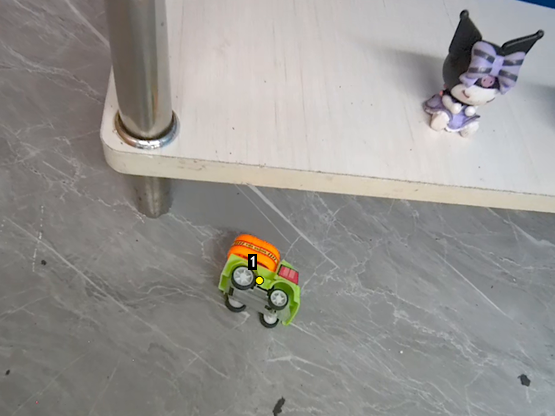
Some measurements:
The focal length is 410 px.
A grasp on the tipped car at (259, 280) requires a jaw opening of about 1.8 inches.
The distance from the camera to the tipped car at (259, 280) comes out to 9.0 inches.
